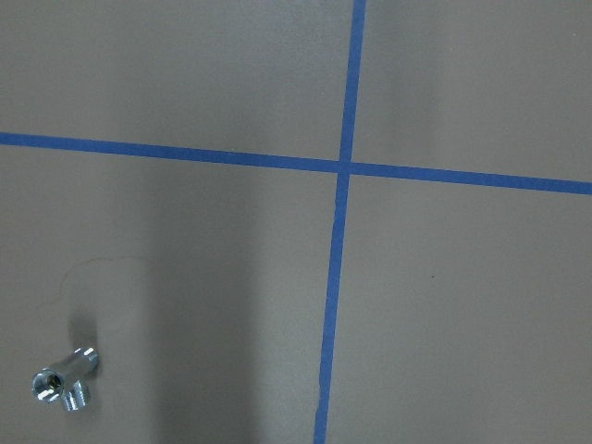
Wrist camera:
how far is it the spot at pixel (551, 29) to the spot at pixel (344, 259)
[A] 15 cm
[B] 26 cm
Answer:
B
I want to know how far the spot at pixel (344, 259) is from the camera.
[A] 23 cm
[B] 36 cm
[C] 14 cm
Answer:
B
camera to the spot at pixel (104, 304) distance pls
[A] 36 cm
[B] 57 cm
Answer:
A
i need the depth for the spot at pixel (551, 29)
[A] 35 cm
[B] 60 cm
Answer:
A
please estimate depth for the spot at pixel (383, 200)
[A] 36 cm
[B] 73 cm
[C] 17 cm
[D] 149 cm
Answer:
A
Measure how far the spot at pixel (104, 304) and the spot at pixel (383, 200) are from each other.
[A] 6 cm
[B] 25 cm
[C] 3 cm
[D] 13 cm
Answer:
B
